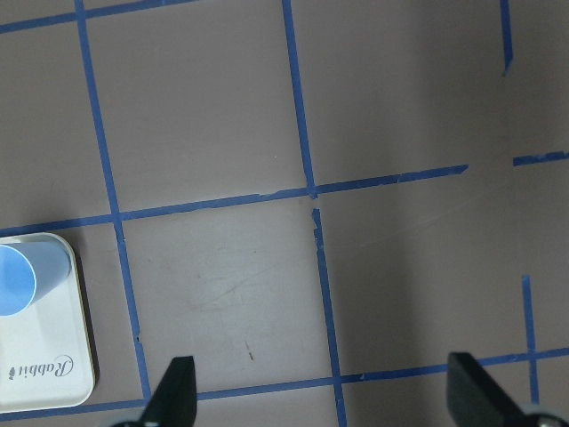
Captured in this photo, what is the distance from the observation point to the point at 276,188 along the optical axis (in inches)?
19.39

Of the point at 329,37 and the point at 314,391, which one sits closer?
the point at 329,37

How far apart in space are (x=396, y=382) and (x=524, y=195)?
27.5cm

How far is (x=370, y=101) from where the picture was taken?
479mm

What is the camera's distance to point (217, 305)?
1.673 feet

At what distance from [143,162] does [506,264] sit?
0.45 m

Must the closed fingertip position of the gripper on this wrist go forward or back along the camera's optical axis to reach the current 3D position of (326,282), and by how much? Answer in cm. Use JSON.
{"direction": "forward", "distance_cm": 34.3}

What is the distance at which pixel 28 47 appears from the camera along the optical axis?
0.48m

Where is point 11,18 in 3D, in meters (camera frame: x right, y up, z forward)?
(-0.324, 0.231, 0.481)

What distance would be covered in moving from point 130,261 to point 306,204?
227 mm

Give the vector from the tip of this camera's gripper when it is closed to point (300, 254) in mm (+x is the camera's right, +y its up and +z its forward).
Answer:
(3, 9, 340)

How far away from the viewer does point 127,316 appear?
514 mm

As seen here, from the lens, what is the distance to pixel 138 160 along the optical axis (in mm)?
494

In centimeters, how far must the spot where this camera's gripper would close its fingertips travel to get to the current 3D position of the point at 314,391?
39.4

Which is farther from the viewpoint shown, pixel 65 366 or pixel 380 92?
pixel 65 366

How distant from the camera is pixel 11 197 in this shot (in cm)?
50.3

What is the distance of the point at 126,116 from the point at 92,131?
0.04m

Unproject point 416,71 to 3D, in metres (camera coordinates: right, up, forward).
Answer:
(0.149, 0.165, 0.474)

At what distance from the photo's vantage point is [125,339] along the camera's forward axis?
0.52 metres

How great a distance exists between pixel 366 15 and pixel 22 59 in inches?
15.98

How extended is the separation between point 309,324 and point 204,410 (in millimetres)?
176

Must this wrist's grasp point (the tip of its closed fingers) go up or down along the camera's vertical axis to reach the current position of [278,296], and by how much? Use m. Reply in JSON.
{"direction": "down", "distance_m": 0.043}

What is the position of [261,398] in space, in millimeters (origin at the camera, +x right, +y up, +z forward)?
(-32, -232, 520)

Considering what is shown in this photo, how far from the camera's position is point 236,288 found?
0.51 metres
